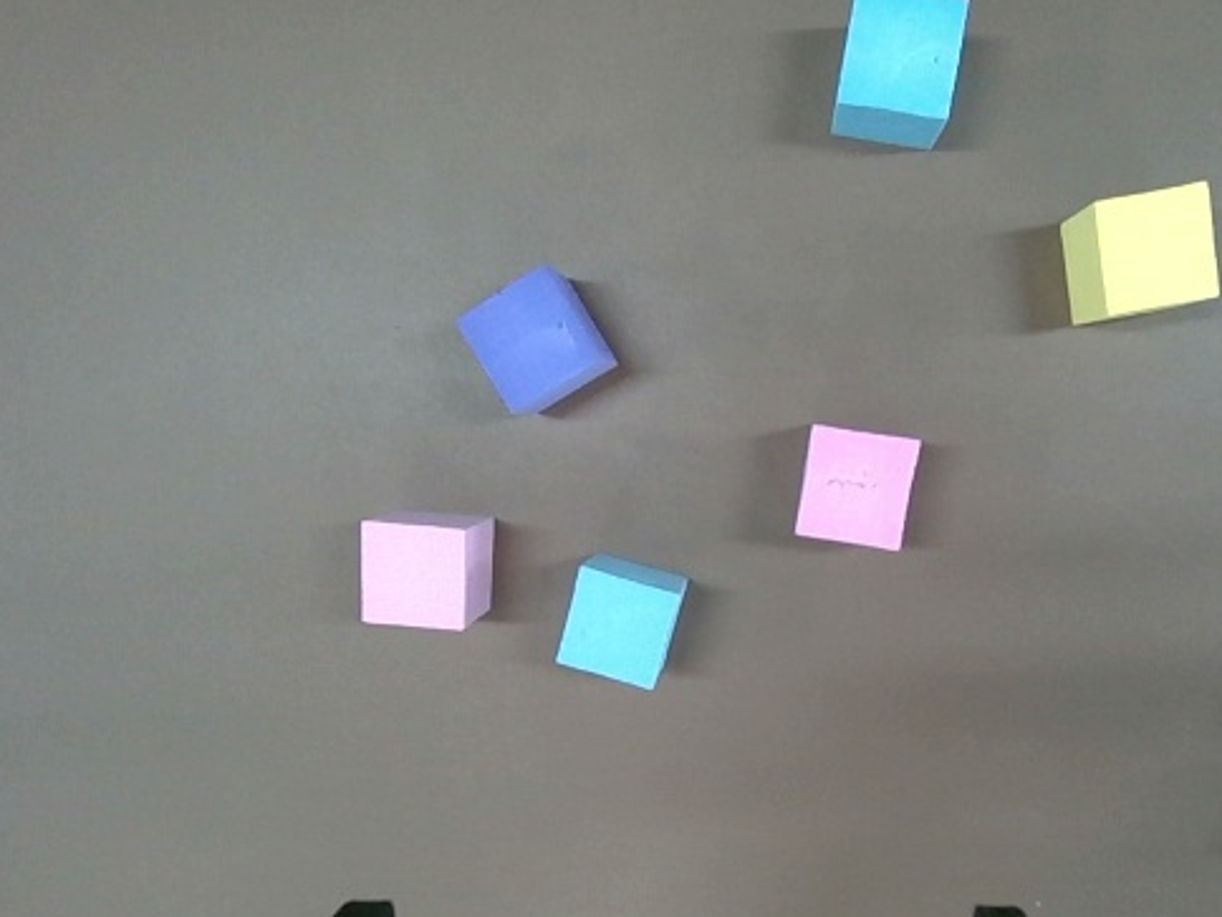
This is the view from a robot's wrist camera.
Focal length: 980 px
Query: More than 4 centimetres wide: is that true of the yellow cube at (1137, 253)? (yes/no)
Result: Yes
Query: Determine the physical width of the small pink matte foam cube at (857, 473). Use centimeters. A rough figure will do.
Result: 6 centimetres
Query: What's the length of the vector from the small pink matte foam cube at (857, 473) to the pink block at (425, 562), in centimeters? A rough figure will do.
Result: 25 centimetres
